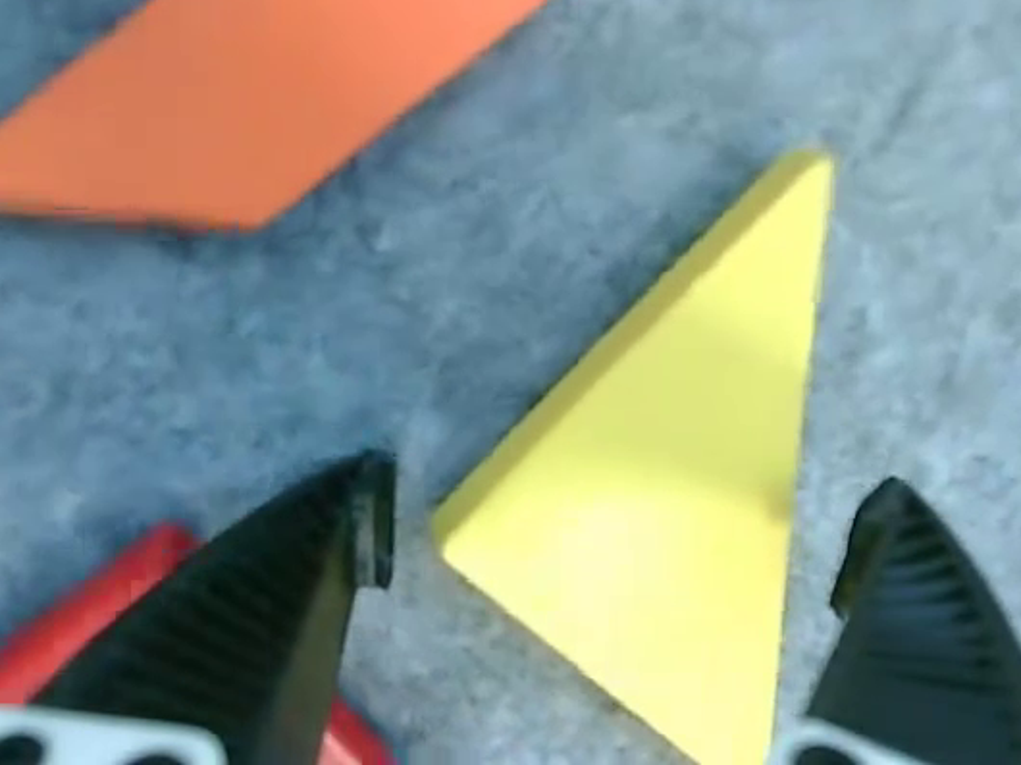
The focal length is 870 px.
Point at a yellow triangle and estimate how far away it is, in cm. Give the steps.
Pixel: (686, 476)
Opposite edges: (511, 430), (799, 463)
Size in pixels = sqrt((799 - 511)^2 + (463 - 430)^2) = 290 px
Actual size ≈ 3.9 cm
Distance from the camera = focal length * actual size / size in pixels = 870 * 3.9 / 290 = 11.7 cm
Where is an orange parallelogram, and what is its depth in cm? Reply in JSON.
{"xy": [261, 62], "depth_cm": 9.6}
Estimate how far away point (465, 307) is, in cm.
11.4
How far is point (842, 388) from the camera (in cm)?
12.5
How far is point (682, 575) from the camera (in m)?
0.12
